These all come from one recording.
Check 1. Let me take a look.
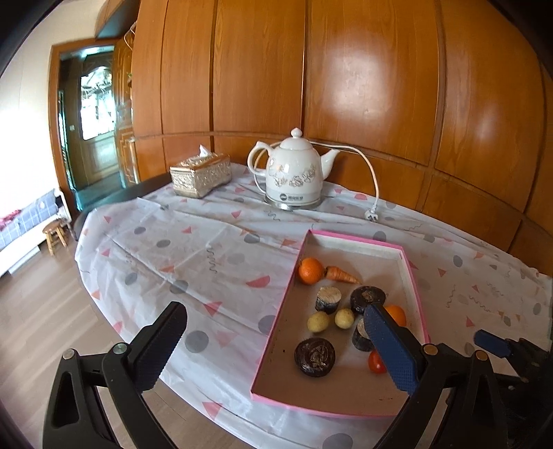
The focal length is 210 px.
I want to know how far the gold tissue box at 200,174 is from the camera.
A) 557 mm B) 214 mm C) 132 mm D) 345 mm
A
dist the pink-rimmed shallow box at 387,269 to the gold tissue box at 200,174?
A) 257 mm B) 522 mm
B
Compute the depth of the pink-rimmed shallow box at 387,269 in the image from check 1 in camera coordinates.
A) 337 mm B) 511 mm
A
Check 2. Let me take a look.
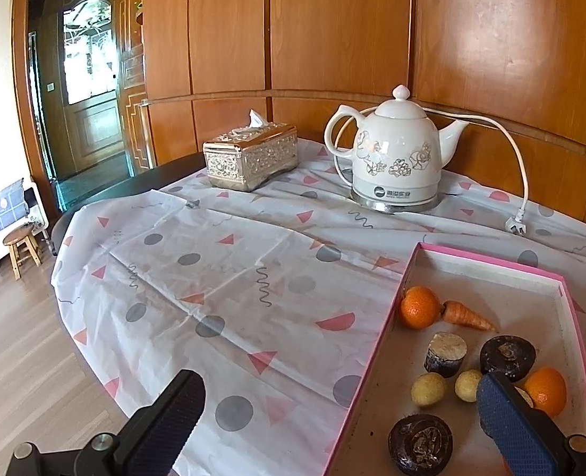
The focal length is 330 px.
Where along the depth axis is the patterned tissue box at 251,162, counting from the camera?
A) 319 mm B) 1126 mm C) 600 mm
C
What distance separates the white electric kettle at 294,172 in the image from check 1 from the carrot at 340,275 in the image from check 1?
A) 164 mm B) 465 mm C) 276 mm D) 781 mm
C
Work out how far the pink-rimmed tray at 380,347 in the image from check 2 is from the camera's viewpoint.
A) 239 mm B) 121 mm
A
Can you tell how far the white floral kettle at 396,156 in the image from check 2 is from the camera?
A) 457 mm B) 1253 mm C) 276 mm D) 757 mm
A
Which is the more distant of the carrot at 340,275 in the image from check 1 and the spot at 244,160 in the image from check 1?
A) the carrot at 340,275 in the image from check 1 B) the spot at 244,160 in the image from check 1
B
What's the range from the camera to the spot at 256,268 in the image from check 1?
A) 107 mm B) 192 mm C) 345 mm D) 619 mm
C
